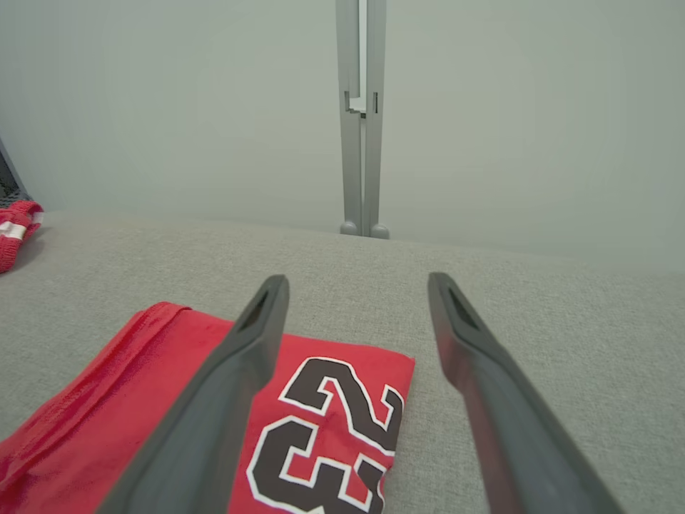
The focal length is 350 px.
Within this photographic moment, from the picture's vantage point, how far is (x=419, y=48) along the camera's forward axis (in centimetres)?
56.5

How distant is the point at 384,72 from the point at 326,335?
19.43 inches

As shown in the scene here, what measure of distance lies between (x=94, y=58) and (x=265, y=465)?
90.0cm

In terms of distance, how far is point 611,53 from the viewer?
50.0 centimetres

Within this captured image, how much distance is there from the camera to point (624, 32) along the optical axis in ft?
1.583

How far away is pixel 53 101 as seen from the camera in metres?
0.815

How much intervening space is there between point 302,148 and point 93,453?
0.624 meters

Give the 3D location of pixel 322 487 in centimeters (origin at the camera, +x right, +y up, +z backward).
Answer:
(-1.0, -11.7, -17.7)

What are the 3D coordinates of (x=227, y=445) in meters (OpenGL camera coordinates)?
(-0.022, -0.035, -0.066)

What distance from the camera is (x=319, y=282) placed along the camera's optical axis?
0.364 m

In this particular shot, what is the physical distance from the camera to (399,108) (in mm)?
623

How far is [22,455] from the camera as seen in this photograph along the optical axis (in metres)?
0.177

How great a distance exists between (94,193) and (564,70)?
3.592 feet

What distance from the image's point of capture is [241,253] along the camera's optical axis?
0.419 m

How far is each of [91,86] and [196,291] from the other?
2.337ft

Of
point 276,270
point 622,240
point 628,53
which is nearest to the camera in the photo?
point 276,270

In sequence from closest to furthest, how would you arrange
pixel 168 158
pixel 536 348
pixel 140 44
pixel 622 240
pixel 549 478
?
pixel 549 478
pixel 536 348
pixel 622 240
pixel 140 44
pixel 168 158

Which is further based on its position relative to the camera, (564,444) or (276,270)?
(276,270)

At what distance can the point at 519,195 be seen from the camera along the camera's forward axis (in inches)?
25.42

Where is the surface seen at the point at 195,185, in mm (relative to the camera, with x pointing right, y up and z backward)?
(-348, 168, -835)

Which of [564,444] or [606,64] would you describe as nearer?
[564,444]

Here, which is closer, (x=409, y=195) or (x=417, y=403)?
(x=417, y=403)
